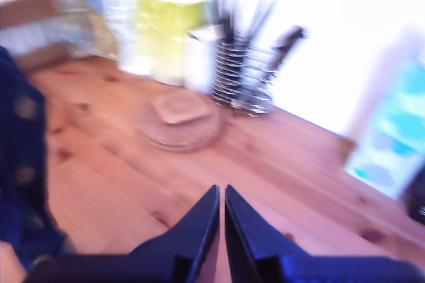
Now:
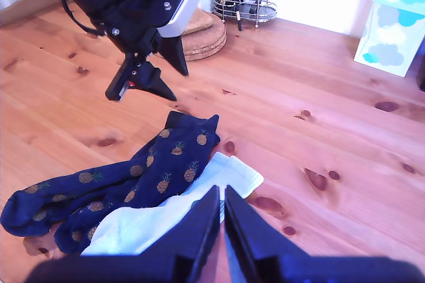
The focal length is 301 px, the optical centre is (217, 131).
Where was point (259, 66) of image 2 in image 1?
[248, 167]
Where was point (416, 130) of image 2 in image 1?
hidden
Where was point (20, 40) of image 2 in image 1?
hidden
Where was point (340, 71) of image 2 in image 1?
[329, 183]
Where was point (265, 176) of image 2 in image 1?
out of view
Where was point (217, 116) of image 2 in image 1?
hidden
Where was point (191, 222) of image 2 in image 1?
on the gripper
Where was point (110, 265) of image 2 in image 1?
on the gripper
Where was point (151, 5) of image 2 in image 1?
moved
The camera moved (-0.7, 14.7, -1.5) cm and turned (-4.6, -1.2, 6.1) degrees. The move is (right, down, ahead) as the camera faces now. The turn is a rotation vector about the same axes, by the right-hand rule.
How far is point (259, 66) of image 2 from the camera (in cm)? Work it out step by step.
Match in image 1: (248, 167)
Lens distortion: small
Corrected for the turn = (248, 167) rotated by (4.6, 1.2, -6.1) degrees = (257, 139)
Disparity in y = 139 - 66 = 73 px
Pixels from centre = 139 - 131 = 8 px
Depth = (focal length * move down - pixels from centre * move ahead) / disparity = (301 * 14.7 - 8 * (-1.5)) / 73 = (4424.7 - (-12)) / 73 = 4436.7 / 73 = 60.8 cm
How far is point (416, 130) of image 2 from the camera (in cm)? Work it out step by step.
Match in image 1: hidden, so can't triangulate
Estimated depth: about 47.2 cm
